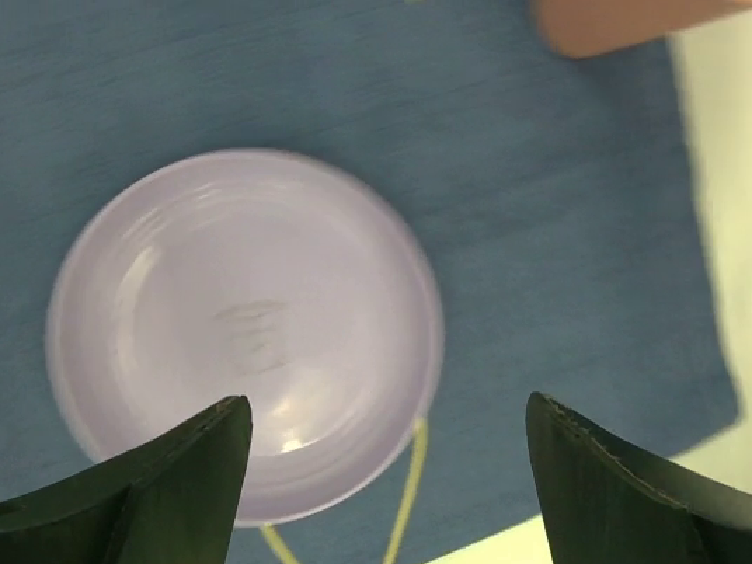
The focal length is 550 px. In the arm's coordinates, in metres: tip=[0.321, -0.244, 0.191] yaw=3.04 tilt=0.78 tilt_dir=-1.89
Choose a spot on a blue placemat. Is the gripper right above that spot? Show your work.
Blue placemat: pixel (533, 167)
Spot straight below the gripper: (326, 337)
Offset right in the image ≈ 0.126 m
Offset up in the image ≈ 0.100 m
Image right, in the arm's axes = (cos(yaw), sin(yaw)) = (cos(3.04), sin(3.04)) = (-0.995, 0.101)
Image up, in the arm's axes = (-sin(yaw), cos(yaw)) = (-0.101, -0.995)
Move = offset right · image right + offset up · image up = 0.126 · (-0.995, 0.101) + 0.100 · (-0.101, -0.995) = (-0.135, -0.087) m
New position = tip + move = (0.321, -0.244) + (-0.135, -0.087) = (0.186, -0.331) m
Distance to move = √((-0.135)² + (-0.087)²) = 0.161 m
Lined up (within 0.02 m)? 0.161 ≥ 0.02, so no
